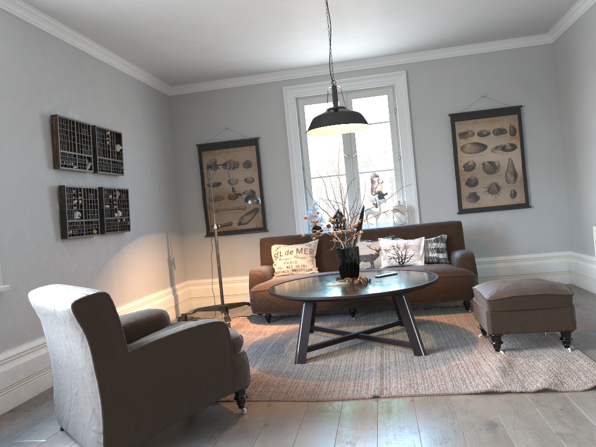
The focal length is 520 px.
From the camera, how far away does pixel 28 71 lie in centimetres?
377

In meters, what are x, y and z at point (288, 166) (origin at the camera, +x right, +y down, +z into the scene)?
(-0.11, -0.64, 6.16)

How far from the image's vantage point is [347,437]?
7.83 ft

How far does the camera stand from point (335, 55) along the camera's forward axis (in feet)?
18.6

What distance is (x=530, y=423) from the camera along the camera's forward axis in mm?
2349

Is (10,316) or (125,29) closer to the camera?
(10,316)

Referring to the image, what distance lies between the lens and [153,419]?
94.1 inches

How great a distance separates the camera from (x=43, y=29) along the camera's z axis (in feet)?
13.1

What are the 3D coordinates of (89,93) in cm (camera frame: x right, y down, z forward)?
(-184, -112, 458)

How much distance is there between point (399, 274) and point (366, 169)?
2.17 m

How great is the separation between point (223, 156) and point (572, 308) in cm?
419

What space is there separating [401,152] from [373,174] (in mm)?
411

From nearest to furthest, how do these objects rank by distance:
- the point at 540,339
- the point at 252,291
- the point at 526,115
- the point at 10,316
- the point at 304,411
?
the point at 304,411
the point at 10,316
the point at 540,339
the point at 252,291
the point at 526,115

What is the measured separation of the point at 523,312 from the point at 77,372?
2633 millimetres

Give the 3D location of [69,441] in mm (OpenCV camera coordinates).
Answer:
(-1171, 1135, 2647)

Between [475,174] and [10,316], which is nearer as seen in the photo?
[10,316]

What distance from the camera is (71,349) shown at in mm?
2417

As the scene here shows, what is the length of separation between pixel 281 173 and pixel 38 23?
9.94ft

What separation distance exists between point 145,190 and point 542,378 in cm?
415

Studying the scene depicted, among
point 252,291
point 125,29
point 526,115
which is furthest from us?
point 526,115

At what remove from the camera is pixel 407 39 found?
5333 mm

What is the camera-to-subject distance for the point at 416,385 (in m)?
2.95
